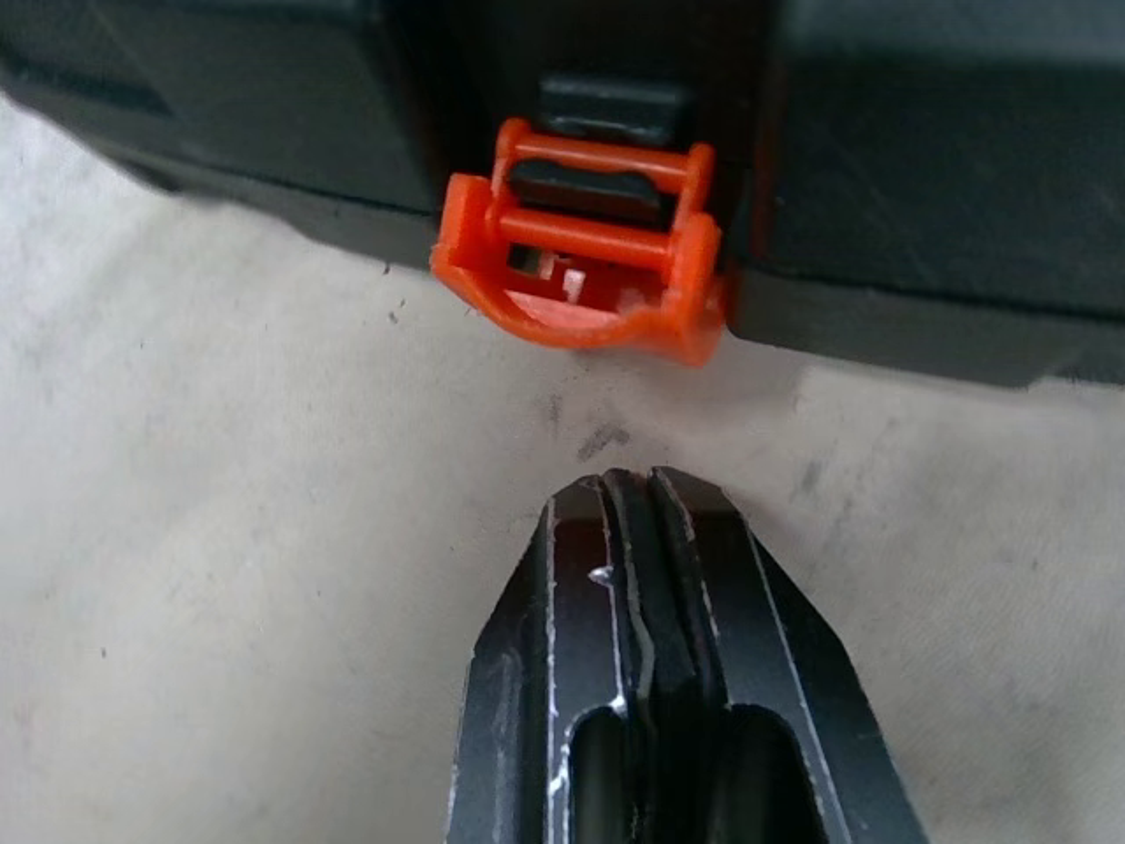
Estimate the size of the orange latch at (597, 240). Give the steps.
True size ≈ 2.9 cm
Endpoints: (444, 219), (715, 257)
Apparent size = √((715 − 444)² + (257 − 219)²) = 274 px
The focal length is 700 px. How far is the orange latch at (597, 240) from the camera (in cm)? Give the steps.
Distance from the camera = focal length × true size / apparent size = 700 × 2.9 / 274 = 7.4 cm
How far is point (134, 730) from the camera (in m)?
0.106
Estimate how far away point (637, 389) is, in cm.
10.4
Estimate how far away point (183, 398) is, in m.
0.123
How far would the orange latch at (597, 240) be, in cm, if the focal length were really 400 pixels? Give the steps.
Distance from the camera = focal length × true size / apparent size = 400 × 2.9 / 274 = 4.2 cm
